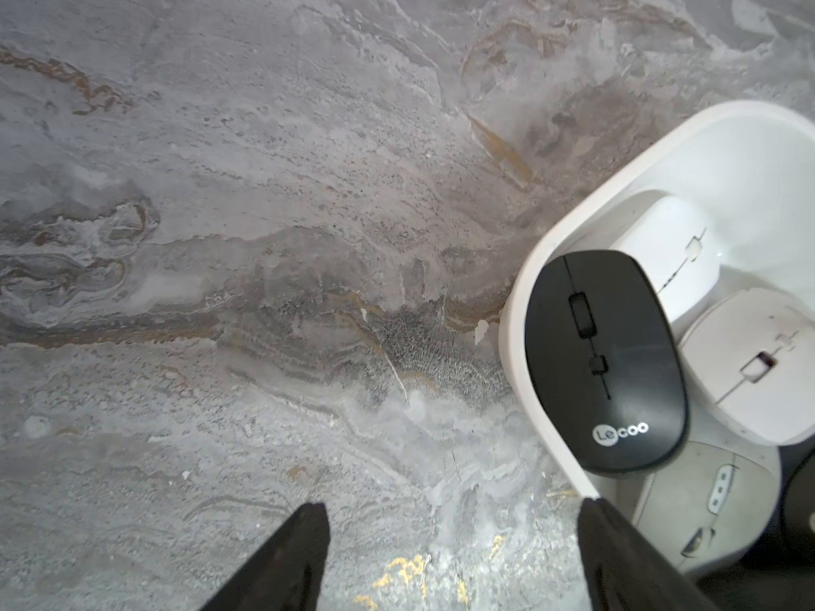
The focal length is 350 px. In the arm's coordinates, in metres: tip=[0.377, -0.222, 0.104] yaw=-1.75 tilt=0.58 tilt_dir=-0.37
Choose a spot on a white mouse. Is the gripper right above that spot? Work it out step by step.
White mouse: at (767, 361)
Spot straight below the gripper: (433, 437)
Offset right in the image ≈ 0.137 m
Offset up in the image ≈ 0.035 m
Image right, in the arm's axes = (cos(yaw), sin(yaw)) = (cos(-1.75), sin(-1.75)) = (-0.178, -0.984)
Image up, in the arm's axes = (-sin(yaw), cos(yaw)) = (0.984, -0.178)
Move = offset right × image right + offset up × image up = 0.137 × (-0.178, -0.984) + 0.035 × (0.984, -0.178) = (0.010, -0.141) m
Target = tip + move = (0.377, -0.222) + (0.010, -0.141) = (0.387, -0.363) m
Length of the move = √(0.010² + (-0.141)²) = 0.141 m
Lined up (within 0.02 m)? 0.141 ≥ 0.02, so no
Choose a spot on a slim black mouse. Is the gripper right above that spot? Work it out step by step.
Slim black mouse: at (599, 343)
Spot straight below the gripper: (433, 437)
Offset right in the image ≈ 0.060 m
Offset up in the image ≈ 0.042 m
Image right, in the arm's axes = (cos(yaw), sin(yaw)) = (cos(-1.75), sin(-1.75)) = (-0.178, -0.984)
Image up, in the arm's axes = (-sin(yaw), cos(yaw)) = (0.984, -0.178)
Move = offset right × image right + offset up × image up = 0.060 × (-0.178, -0.984) + 0.042 × (0.984, -0.178) = (0.031, -0.067) m
Target = tip + move = (0.377, -0.222) + (0.031, -0.067) = (0.408, -0.289) m
Length of the move = √(0.031² + (-0.067)²) = 0.074 m
Lined up (within 0.02 m)? 0.074 ≥ 0.02, so no
